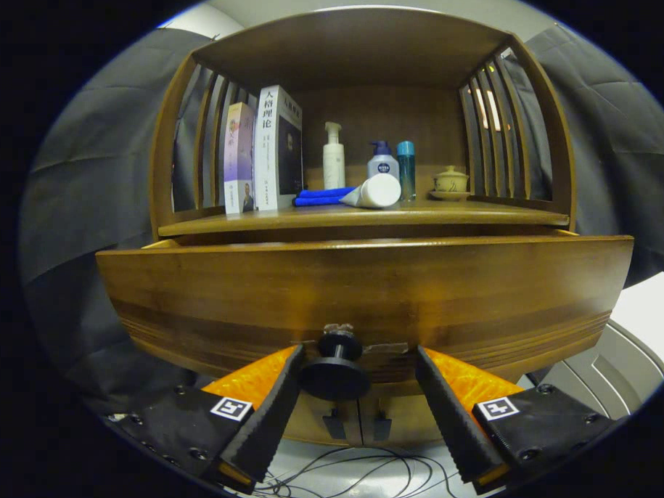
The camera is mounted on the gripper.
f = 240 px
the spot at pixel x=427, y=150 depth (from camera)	50.0 centimetres.
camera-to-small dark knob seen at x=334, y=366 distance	11.0 centimetres.
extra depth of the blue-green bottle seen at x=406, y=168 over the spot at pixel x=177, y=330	25.6 centimetres.
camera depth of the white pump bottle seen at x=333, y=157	44.2 centimetres.
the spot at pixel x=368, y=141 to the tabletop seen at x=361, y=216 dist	40.1 centimetres.
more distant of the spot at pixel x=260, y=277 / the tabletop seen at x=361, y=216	The tabletop seen at x=361, y=216.
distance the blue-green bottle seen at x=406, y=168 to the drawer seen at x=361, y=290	38.6 centimetres.
